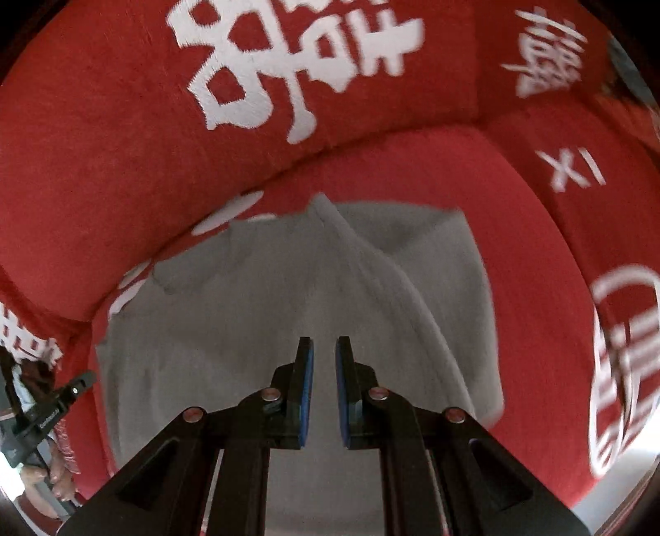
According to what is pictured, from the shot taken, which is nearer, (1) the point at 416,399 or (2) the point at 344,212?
(1) the point at 416,399

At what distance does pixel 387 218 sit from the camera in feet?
0.668

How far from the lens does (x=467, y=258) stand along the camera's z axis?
0.573 feet

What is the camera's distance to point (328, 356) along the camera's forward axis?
0.590ft

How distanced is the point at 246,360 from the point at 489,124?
0.378 m

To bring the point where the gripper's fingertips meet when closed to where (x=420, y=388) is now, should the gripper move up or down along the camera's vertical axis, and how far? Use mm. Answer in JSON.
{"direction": "down", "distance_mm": 36}

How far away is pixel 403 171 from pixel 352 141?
0.230 ft

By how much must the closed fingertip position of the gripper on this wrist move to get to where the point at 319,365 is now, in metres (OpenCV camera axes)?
(-0.005, 0.026, 0.050)

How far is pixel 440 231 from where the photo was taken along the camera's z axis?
18.6cm

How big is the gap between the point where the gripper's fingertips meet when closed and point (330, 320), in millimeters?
60

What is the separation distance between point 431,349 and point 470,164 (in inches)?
7.60

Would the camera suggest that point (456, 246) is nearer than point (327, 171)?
Yes

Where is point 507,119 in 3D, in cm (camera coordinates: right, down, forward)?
(22.4, -19.7, 20.1)

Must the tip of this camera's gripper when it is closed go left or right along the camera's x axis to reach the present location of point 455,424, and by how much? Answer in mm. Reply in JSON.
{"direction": "right", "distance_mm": 39}

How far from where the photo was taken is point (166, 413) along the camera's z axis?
0.638 ft

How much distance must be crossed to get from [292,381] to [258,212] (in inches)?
8.36

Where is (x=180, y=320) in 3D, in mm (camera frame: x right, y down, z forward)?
(-154, 42, 235)

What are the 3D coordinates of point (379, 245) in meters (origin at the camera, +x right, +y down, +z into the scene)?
(0.044, -0.028, 0.197)

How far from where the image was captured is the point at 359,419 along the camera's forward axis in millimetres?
72

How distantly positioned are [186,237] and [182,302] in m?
0.088

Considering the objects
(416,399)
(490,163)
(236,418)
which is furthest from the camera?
(490,163)

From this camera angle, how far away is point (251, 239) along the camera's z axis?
240 mm

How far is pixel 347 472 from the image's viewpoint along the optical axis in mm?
151

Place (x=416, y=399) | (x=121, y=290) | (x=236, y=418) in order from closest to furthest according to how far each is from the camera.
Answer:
(x=236, y=418), (x=416, y=399), (x=121, y=290)

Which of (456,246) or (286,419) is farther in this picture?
(456,246)

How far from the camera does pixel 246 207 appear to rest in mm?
265

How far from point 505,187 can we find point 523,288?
4.23 inches
